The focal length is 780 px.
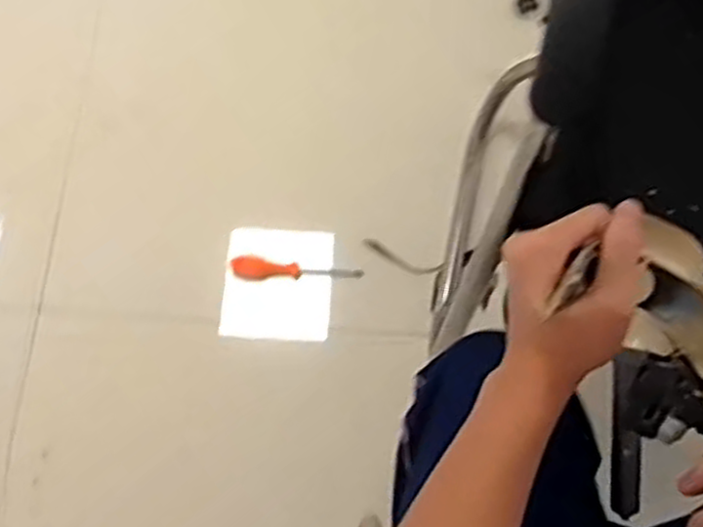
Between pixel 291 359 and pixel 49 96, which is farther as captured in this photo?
pixel 49 96

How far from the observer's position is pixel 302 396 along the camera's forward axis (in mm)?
1268

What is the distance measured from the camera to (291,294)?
1.221 m

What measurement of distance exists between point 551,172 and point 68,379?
0.791 m

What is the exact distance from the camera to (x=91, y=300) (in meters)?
1.191

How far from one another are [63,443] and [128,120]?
22.30 inches

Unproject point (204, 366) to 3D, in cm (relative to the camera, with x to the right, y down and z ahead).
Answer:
(-23.7, 16.6, 124.3)

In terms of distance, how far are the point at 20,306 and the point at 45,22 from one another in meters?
0.599

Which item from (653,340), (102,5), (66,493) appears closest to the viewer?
(653,340)

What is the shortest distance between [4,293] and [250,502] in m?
0.496

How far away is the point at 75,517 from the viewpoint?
1.099 m

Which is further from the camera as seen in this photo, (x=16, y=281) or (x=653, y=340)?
(x=16, y=281)

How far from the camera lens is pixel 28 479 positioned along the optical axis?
42.85 inches

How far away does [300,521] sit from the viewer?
1.221 meters

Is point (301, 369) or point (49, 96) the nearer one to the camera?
point (301, 369)

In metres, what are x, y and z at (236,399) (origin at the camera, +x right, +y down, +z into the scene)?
(-0.185, 0.220, 1.247)

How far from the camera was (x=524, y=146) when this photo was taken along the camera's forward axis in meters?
0.666

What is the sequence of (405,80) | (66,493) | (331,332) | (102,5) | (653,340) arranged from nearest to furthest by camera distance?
(653,340)
(66,493)
(331,332)
(102,5)
(405,80)

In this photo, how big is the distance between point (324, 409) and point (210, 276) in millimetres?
293

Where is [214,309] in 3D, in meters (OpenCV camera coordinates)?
(-0.226, 0.077, 1.273)

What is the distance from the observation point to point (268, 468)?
1.234 metres

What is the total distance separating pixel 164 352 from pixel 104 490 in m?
0.225

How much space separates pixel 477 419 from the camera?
45.2 centimetres
